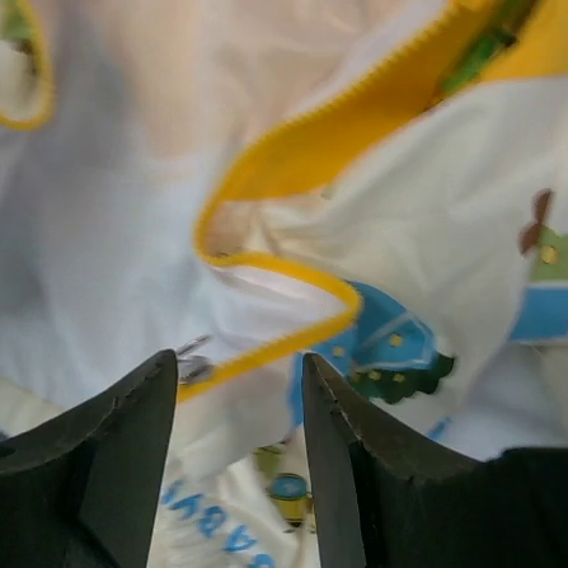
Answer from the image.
Question: how far sideways is the metal zipper slider @ 196,369 from the tool tip
Answer: 0.015 m to the left

Question: Is the separation between the yellow zipper @ 455,34 and the tool tip below 0.24 m? Answer yes or no.
Answer: Yes

